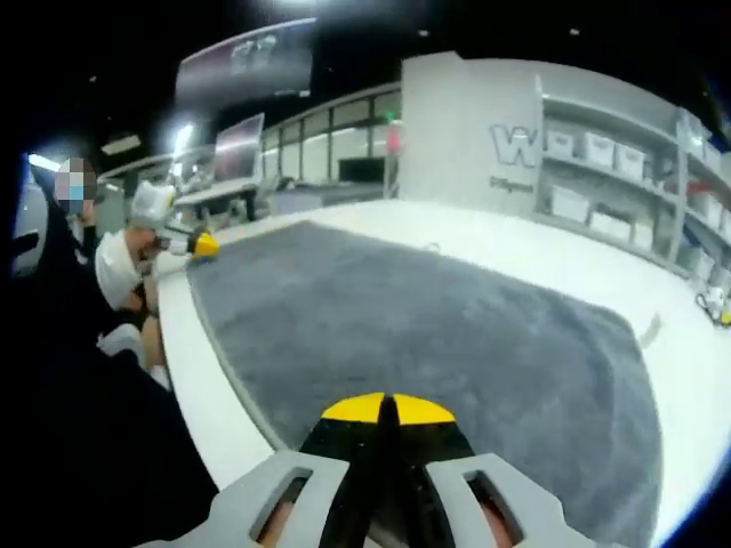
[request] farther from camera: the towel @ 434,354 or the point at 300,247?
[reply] point at 300,247
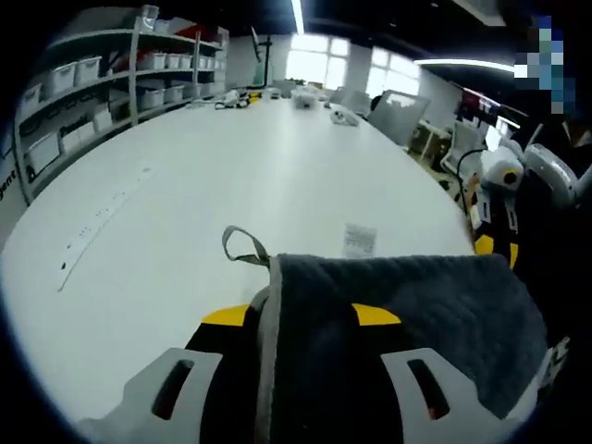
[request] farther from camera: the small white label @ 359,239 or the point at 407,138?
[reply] point at 407,138
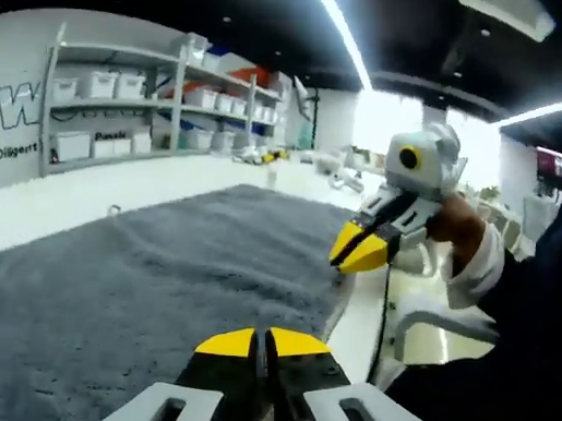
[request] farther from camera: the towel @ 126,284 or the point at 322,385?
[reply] towel @ 126,284
